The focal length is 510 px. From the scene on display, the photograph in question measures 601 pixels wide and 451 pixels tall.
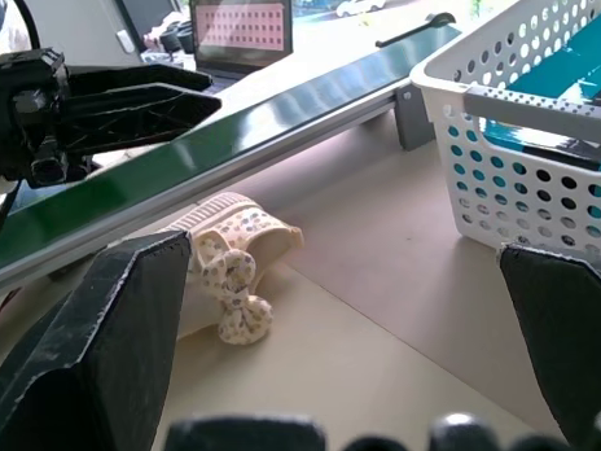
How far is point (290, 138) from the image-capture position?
39.8 cm

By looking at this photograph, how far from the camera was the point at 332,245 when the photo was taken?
42.4 cm

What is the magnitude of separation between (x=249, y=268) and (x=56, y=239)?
0.12 m

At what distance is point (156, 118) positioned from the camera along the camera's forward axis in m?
0.30

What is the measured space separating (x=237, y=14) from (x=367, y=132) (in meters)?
0.65

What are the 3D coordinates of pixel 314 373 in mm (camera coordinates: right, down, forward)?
(9, 94, 328)

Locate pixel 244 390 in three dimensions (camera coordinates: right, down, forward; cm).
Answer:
(-3.6, 10.7, 33.3)

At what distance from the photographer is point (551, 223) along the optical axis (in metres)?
0.30

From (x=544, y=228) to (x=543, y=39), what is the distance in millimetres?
164

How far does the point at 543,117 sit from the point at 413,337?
0.15 m

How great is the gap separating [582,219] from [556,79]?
0.13 m

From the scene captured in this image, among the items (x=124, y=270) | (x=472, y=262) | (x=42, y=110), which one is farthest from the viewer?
(x=472, y=262)

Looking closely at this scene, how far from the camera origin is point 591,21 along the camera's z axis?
15.68 inches

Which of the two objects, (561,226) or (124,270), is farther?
(561,226)

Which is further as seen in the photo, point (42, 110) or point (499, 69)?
point (499, 69)

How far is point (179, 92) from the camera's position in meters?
0.30

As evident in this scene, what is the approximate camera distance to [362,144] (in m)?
0.53

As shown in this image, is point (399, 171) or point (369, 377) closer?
point (369, 377)

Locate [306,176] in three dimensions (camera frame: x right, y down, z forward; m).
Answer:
(0.007, -0.048, 0.513)

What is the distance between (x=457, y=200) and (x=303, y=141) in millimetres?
129

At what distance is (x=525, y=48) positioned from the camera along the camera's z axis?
1.226 feet

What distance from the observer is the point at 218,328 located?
36.1 centimetres

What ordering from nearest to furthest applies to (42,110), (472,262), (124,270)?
(124,270) → (42,110) → (472,262)
